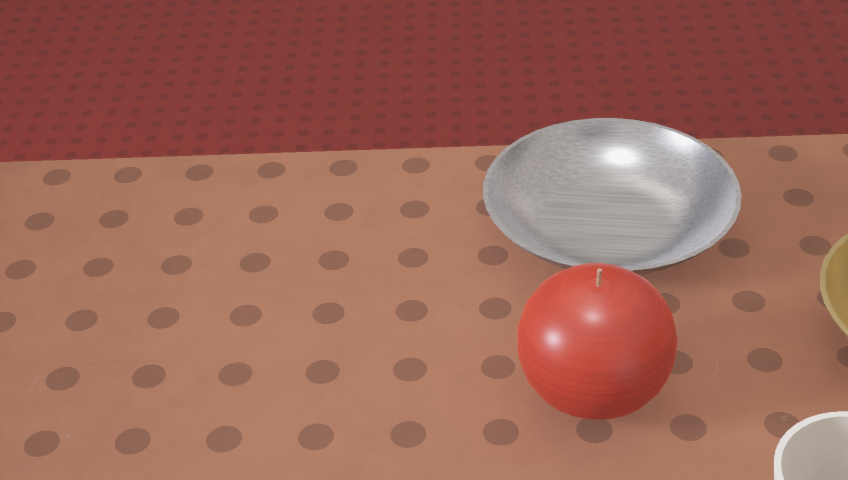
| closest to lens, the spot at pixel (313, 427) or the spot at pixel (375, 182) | The spot at pixel (313, 427). |
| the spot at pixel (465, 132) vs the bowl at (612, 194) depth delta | 124.0 cm. |
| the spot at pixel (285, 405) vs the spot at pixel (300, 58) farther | The spot at pixel (300, 58). |
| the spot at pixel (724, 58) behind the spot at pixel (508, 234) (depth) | 144.5 cm. |
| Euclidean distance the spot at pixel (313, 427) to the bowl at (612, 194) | 26.6 cm. |
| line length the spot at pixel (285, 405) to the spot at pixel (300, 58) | 163.2 cm. |
